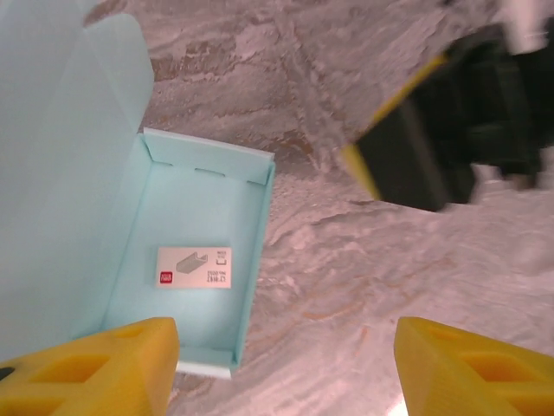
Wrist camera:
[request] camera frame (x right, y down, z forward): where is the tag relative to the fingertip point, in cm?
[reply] (-7.1, 0.9, 15.5)
